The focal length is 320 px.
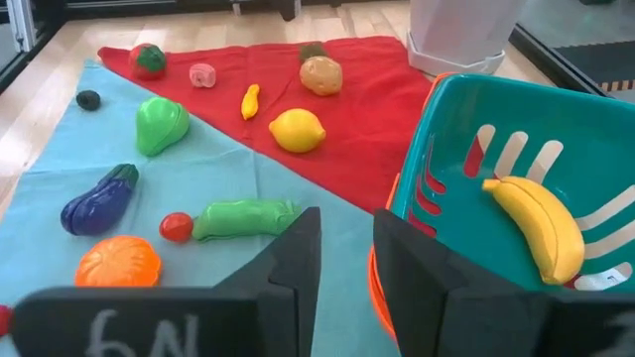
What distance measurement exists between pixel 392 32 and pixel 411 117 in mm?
218

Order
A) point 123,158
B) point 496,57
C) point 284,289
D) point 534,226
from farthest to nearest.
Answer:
point 496,57 → point 123,158 → point 534,226 → point 284,289

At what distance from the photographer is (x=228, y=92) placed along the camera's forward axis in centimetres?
40.4

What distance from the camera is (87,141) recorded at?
348 mm

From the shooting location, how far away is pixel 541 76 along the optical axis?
0.420m

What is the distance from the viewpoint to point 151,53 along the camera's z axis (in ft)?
1.348

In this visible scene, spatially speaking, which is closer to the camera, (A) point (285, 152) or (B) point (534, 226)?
(B) point (534, 226)

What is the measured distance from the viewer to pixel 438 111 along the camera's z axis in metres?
0.233

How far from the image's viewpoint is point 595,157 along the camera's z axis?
10.16 inches

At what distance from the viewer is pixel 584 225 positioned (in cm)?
26.0

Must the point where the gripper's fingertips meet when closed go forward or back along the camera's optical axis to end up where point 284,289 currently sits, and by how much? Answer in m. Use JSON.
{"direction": "back", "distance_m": 0.051}

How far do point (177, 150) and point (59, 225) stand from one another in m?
0.120

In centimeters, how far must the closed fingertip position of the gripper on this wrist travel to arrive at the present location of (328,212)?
17.4

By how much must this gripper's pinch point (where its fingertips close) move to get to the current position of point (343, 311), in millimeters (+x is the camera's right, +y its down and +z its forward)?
(7, 75, 116)

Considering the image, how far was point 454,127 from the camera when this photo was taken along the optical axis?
29.2cm

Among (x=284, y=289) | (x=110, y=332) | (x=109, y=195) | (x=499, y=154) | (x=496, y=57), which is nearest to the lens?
(x=110, y=332)

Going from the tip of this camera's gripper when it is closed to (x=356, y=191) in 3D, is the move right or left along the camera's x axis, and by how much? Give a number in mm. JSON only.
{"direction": "right", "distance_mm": 25}

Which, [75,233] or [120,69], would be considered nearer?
[75,233]

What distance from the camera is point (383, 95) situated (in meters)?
0.396

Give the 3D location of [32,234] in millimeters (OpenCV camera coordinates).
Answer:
(-243, 48, 272)

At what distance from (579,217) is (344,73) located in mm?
300

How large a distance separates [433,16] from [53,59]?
0.541 meters

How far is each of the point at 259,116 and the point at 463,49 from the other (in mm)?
260

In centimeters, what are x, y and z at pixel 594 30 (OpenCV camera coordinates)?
(197.1, -105.6, 228.2)

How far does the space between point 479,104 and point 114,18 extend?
624mm

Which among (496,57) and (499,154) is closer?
(499,154)

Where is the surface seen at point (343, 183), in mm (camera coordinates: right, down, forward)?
(24, 5, 304)
